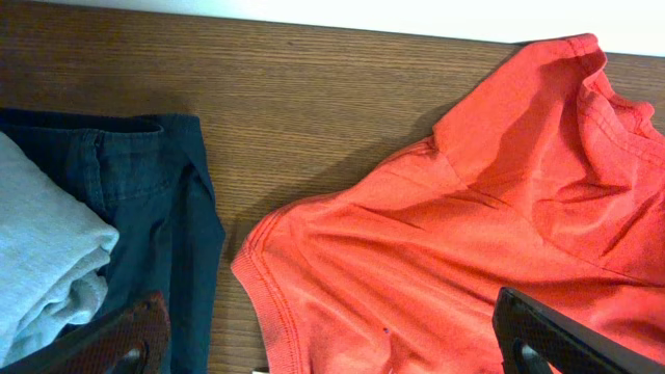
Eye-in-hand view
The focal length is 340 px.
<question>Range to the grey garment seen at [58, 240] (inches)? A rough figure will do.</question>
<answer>Depth: 6 in.</answer>
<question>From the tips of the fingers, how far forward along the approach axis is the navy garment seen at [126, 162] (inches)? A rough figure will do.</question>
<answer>Looks like 4 in.</answer>
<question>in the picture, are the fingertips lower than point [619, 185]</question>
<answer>Yes.</answer>
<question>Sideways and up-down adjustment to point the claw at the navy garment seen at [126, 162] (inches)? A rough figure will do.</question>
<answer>Just 5 in to the left and 0 in up.</answer>
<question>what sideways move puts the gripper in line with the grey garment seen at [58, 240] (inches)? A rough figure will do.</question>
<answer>My estimate is 5 in to the left.</answer>
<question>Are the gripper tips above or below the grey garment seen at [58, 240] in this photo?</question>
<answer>In the photo, the gripper tips are below the grey garment seen at [58, 240].</answer>
